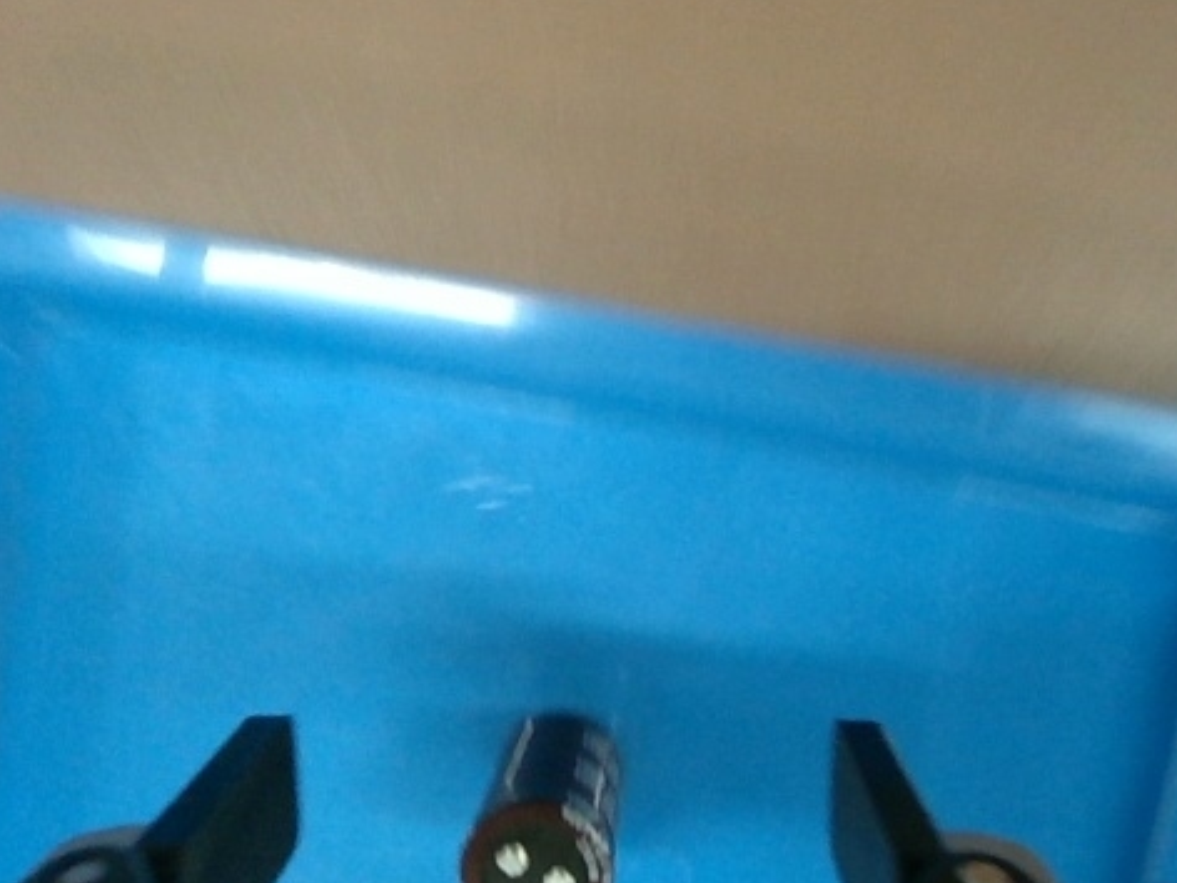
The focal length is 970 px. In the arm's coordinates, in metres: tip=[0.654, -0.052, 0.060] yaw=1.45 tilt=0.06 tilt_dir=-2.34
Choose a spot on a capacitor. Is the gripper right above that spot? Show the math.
Capacitor: at (542, 846)
Where the gripper would land: (592, 664)
Error right in the image ≈ -0.007 m
Error up in the image ≈ -0.020 m
Image right, in the arm's axes = (cos(yaw), sin(yaw)) = (cos(1.45), sin(1.45)) = (0.121, 0.993)
Image up, in the arm's axes = (-sin(yaw), cos(yaw)) = (-0.993, 0.121)
Move = error right × image right + error up × image up = -0.007 × (0.121, 0.993) + (-0.020) × (-0.993, 0.121) = (0.019, -0.009) m
New position = tip + move = (0.654, -0.052) + (0.019, -0.009) = (0.673, -0.061) m
Length of the move = √(0.019² + (-0.009)²) = 0.021 m
Lined up (within 0.02 m)? 0.021 ≥ 0.02, so no
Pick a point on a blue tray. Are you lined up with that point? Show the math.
Blue tray: at (170, 485)
Where the gripper would land: (592, 664)
Error right in the image ≈ -0.099 m
Error up in the image ≈ 0.043 m
Image right, in the arm's axes = (cos(yaw), sin(yaw)) = (cos(1.45), sin(1.45)) = (0.121, 0.993)
Image up, in the arm's axes = (-sin(yaw), cos(yaw)) = (-0.993, 0.121)
Move = error right × image right + error up × image up = -0.099 × (0.121, 0.993) + 0.043 × (-0.993, 0.121) = (-0.055, -0.093) m
New position = tip + move = (0.654, -0.052) + (-0.055, -0.093) = (0.599, -0.145) m
Length of the move = √((-0.055)² + (-0.093)²) = 0.108 m
Lined up (within 0.02 m)? 0.108 ≥ 0.02, so no
